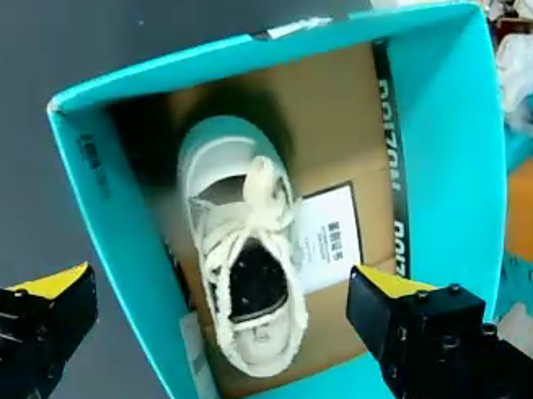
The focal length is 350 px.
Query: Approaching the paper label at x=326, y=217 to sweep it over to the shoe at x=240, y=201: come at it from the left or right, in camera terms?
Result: right
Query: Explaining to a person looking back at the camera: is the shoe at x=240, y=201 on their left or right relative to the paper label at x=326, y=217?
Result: right
